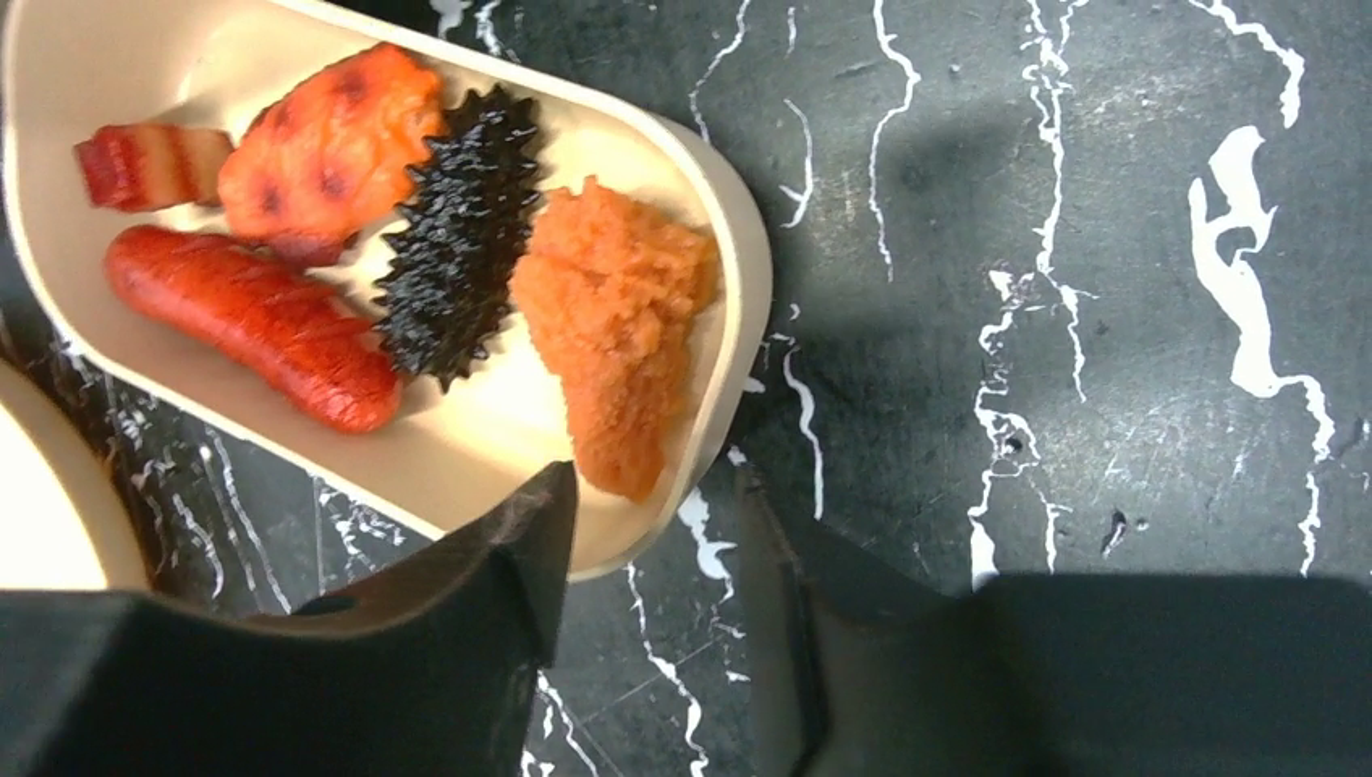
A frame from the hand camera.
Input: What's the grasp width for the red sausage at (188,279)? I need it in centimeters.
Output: 2.7 centimeters
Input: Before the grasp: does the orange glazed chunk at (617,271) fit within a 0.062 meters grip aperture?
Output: yes
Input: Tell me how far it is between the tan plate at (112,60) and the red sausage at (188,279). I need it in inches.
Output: 2.3 inches
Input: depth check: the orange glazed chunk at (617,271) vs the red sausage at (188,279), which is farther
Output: the red sausage
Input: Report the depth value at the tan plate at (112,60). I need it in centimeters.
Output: 17.6 centimeters
